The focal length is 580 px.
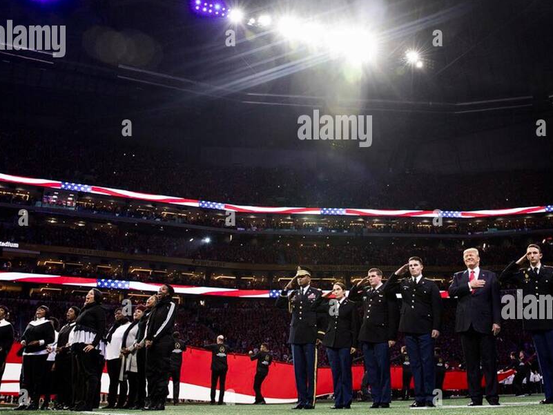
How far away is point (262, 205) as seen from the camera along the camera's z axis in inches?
1396

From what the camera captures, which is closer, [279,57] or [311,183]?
[279,57]

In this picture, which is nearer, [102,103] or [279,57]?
[279,57]

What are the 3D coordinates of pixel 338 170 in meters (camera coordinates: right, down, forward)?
(4.25, -2.54, 39.07)

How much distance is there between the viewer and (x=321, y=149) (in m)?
39.4

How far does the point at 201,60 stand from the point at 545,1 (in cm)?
1777

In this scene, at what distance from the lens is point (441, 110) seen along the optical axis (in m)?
33.7

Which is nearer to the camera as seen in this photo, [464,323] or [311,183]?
[464,323]

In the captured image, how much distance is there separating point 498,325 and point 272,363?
40.2 feet

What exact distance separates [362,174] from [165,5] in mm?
17643

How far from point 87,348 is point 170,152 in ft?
95.7

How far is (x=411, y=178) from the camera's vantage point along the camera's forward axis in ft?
122

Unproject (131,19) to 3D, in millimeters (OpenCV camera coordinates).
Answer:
(-7345, -9582, 29689)

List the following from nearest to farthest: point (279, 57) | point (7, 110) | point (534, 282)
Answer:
point (534, 282)
point (279, 57)
point (7, 110)

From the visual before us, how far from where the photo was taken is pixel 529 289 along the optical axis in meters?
7.34

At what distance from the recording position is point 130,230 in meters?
35.8

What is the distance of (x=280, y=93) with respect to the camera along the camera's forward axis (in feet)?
110

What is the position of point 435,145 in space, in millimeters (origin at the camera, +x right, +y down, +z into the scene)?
(10874, -4236, 38601)

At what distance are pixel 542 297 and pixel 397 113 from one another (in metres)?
28.6

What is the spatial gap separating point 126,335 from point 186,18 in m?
22.2

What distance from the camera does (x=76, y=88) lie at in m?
33.3

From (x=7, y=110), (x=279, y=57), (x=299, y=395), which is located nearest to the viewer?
(x=299, y=395)

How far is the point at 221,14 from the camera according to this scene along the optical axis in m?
26.8
